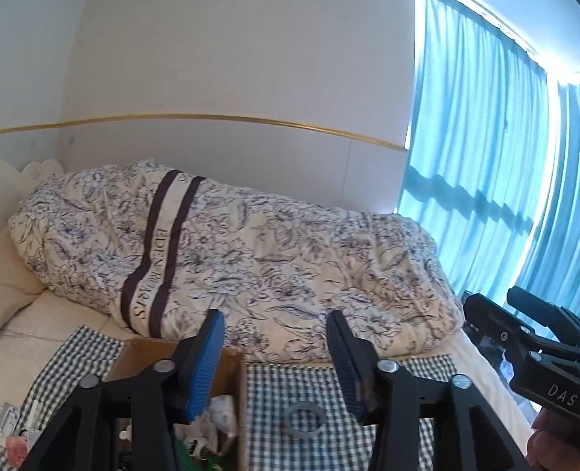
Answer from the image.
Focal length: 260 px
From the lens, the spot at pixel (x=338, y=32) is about 103.4 centimeters away.
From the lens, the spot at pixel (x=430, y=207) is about 147.7 centimeters away.
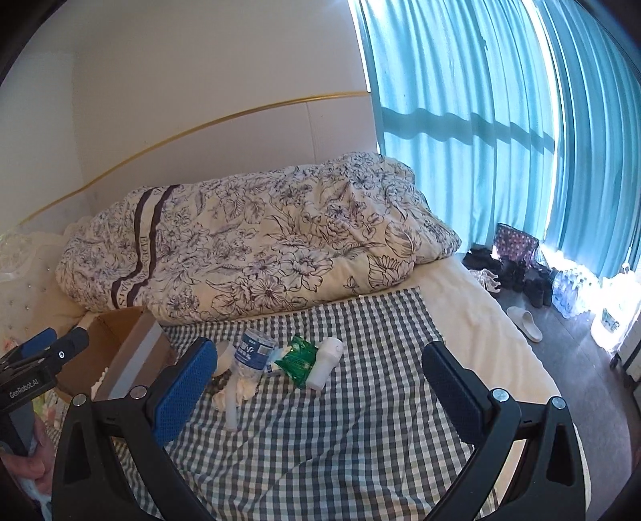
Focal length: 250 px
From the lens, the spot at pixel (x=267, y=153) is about 115.9 centimeters away.
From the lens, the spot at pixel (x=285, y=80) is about 97.2 centimeters away.
